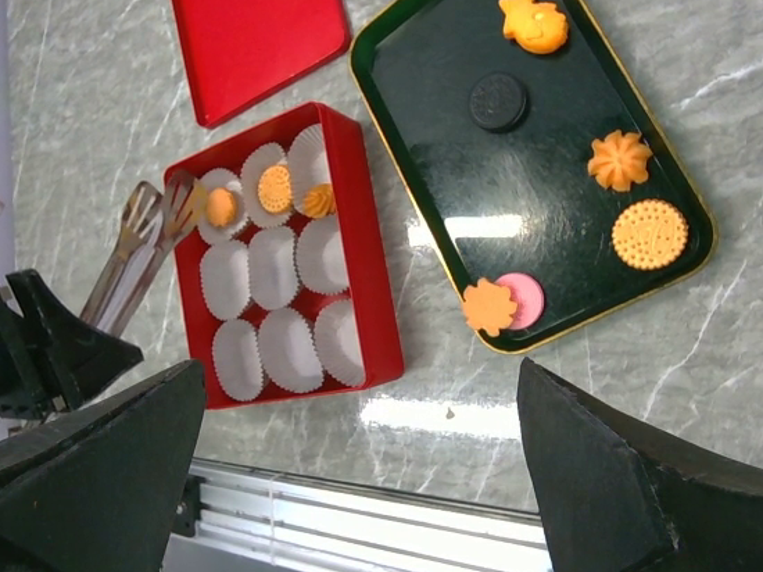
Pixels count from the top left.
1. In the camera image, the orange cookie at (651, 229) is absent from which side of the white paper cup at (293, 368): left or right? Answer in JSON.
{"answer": "left"}
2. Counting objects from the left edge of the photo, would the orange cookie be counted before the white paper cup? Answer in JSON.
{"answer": "no"}
